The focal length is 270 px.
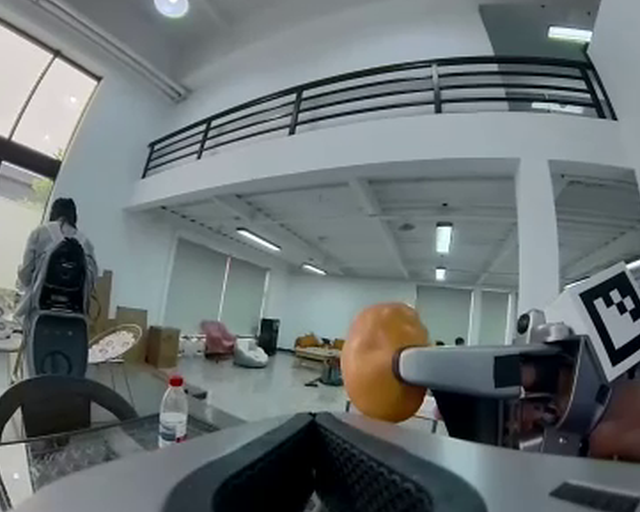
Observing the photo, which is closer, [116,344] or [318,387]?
[116,344]

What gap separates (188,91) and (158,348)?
179.58 inches

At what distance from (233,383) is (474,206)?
13.465 feet

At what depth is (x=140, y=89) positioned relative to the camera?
3780mm

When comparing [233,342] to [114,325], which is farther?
[233,342]

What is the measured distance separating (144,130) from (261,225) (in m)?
2.708

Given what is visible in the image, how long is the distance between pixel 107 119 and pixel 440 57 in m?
4.655

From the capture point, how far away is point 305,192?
3.269 m

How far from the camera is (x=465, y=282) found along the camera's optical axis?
5.792 m

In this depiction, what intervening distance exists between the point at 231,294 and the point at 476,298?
19.156ft

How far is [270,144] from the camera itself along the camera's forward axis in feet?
8.657

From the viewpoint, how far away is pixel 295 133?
2793mm

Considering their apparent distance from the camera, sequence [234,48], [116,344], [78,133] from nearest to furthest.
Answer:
[116,344] < [78,133] < [234,48]

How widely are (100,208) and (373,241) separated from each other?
4.497m

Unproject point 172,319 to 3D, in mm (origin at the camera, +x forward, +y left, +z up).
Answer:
(4625, 2831, -1191)

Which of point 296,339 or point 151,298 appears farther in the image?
point 296,339

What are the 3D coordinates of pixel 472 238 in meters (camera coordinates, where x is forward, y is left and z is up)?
(3.895, -2.368, 0.310)

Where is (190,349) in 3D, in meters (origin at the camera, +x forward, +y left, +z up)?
(4.686, 2.533, -1.809)

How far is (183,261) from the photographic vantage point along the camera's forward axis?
493.3 cm

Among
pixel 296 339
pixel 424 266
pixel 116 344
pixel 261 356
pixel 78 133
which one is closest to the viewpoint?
pixel 116 344

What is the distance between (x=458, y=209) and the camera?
3.098m

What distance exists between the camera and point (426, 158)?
6.390 ft

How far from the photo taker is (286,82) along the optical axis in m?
3.146
